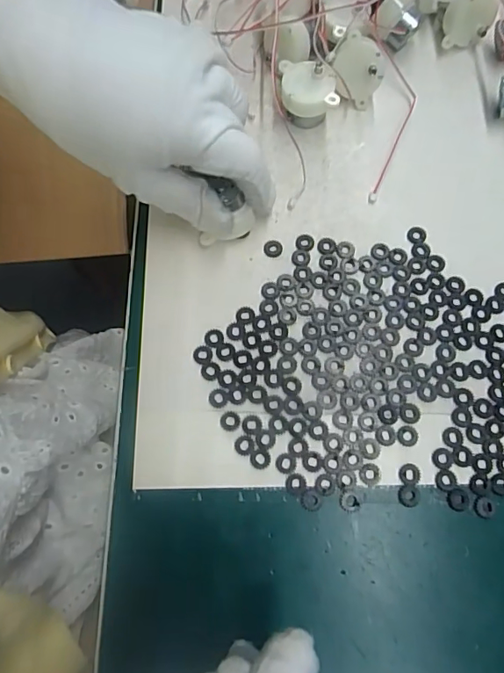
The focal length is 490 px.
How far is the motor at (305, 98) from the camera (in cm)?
30.2
